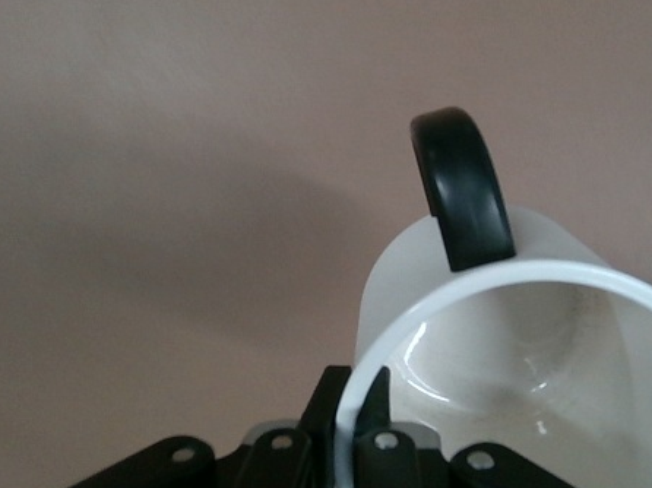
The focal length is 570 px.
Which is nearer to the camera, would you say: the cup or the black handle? the black handle
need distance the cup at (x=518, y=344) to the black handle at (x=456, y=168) ~97 mm
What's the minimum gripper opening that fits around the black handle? ~16 mm
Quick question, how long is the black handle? ~38 mm
